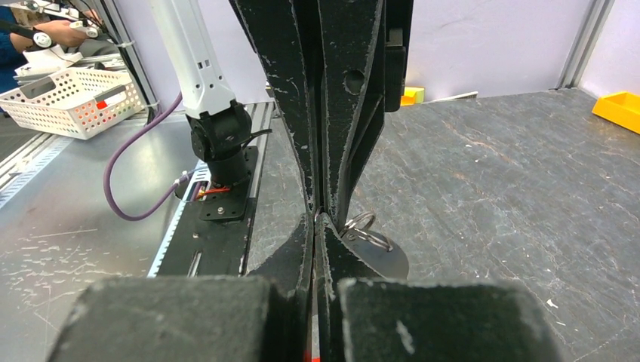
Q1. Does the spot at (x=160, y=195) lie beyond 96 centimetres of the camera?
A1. No.

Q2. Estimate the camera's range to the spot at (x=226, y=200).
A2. About 52.9 centimetres.

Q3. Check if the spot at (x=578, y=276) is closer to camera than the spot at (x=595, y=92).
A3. Yes.

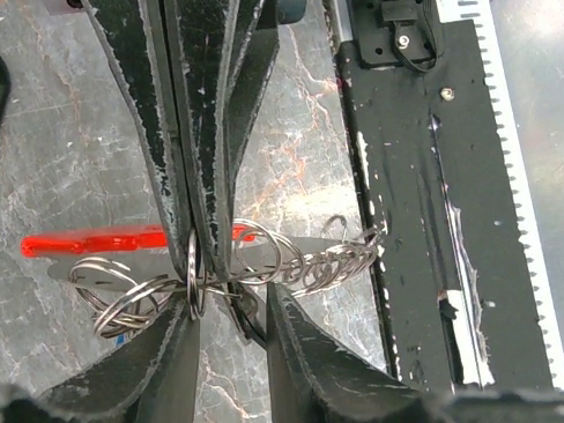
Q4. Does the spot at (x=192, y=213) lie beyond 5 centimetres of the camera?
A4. Yes.

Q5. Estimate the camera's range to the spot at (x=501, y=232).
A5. About 40.1 centimetres.

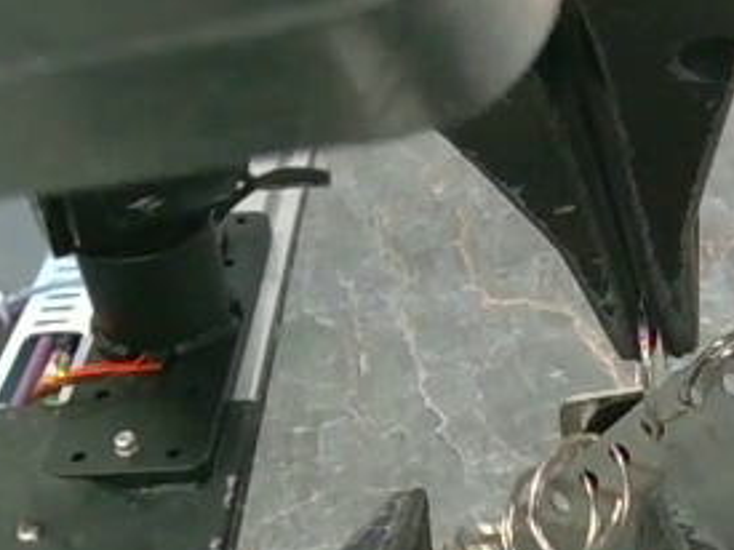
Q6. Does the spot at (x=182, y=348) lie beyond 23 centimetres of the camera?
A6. Yes.

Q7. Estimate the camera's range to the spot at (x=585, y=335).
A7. About 54.4 centimetres.

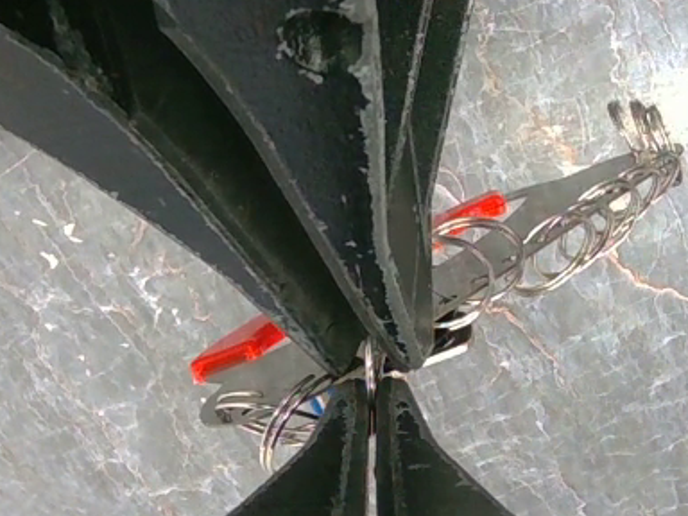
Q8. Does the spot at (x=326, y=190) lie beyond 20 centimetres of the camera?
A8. No.

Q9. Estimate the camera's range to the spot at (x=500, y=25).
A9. About 33.8 centimetres.

